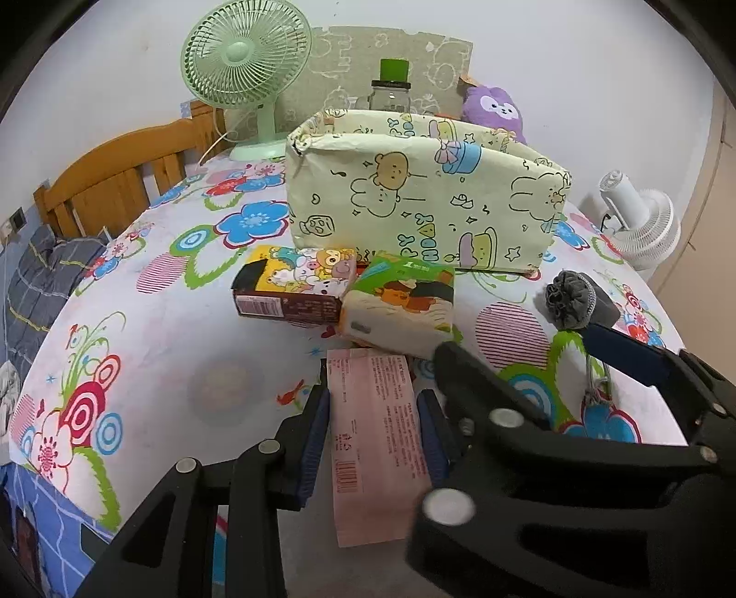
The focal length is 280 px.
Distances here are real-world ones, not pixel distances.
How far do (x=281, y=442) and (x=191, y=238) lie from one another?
0.257 meters

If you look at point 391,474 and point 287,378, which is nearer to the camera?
point 391,474

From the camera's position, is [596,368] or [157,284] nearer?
[596,368]

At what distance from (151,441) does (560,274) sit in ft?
0.927

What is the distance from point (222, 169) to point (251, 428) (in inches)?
18.25

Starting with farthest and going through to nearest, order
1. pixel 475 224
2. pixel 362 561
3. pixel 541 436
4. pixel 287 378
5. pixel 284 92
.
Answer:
pixel 284 92, pixel 475 224, pixel 287 378, pixel 362 561, pixel 541 436

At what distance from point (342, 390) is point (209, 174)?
46.7 cm

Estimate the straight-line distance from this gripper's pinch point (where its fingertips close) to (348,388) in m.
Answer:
0.017

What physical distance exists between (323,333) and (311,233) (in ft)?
0.223

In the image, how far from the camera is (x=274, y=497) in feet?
0.192

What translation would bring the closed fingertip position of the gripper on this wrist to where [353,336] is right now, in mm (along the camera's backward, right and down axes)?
(-9, -8, -27)

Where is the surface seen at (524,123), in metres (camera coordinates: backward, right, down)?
(-0.497, 0.380, -0.494)

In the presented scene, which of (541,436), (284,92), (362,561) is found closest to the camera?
(541,436)

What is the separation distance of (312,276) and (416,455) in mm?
116

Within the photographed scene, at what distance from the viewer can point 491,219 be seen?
172mm

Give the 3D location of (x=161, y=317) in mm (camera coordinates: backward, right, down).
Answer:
(-167, -154, -3)

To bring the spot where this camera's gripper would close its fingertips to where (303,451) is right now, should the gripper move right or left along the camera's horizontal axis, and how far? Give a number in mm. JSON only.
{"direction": "left", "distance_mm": 18}

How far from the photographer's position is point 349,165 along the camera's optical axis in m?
0.142

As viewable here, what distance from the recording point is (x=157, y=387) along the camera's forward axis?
13.1 cm

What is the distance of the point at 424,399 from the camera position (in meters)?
0.104

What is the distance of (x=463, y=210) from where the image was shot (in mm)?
168

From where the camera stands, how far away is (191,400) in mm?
130

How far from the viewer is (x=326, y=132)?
23.3 centimetres

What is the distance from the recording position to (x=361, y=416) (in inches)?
4.28

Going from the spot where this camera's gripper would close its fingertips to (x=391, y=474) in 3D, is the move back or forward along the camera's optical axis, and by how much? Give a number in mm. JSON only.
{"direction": "back", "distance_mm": 38}

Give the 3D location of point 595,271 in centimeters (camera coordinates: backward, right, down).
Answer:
(-23.7, 24.7, -5.5)

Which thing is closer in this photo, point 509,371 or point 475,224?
point 509,371
